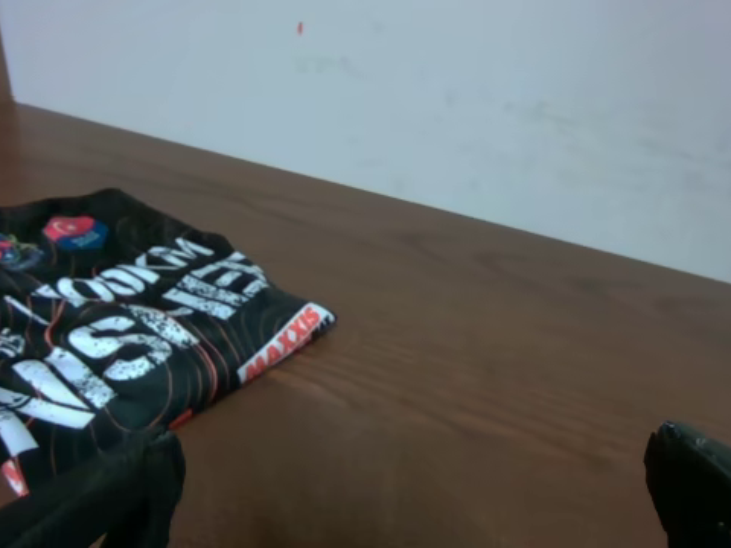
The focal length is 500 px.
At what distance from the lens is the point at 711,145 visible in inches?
19.72

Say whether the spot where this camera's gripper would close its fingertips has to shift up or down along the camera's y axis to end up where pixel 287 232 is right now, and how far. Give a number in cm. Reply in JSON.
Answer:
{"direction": "up", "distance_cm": 7.5}

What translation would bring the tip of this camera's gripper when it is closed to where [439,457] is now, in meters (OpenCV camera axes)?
(0.037, 0.078, 0.204)

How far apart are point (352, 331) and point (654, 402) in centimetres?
24.7

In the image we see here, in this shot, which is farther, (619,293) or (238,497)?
(619,293)

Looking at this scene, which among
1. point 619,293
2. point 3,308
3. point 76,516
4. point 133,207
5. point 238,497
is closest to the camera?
point 76,516

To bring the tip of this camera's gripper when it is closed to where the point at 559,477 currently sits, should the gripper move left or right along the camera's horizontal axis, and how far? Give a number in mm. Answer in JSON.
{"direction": "right", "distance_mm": 113}

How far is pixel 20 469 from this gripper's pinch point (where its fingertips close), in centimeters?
23.7

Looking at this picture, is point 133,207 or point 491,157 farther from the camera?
point 491,157

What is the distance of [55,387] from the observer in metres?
0.277

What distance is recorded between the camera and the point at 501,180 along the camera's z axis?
57.5 cm

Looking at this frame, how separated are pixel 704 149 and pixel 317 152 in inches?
17.40

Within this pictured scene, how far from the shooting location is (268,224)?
19.96 inches

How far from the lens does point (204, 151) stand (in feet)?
2.082

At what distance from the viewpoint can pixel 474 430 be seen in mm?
322

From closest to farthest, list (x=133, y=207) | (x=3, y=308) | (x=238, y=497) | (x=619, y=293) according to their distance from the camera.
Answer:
(x=238, y=497)
(x=3, y=308)
(x=133, y=207)
(x=619, y=293)

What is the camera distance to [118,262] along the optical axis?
1.208 ft

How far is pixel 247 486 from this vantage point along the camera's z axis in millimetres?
267

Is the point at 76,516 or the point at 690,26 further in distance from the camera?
the point at 690,26

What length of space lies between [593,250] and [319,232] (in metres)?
0.341

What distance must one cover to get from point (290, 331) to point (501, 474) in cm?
16.7

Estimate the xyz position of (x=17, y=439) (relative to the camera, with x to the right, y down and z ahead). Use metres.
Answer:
(-0.170, 0.081, 0.259)

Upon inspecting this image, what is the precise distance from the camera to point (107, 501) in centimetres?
7.7

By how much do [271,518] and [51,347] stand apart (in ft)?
0.508

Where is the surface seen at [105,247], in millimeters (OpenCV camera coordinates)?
(-188, -19, 381)

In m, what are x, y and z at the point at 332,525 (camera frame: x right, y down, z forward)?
(-0.016, 0.129, 0.255)

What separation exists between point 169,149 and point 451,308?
404 mm
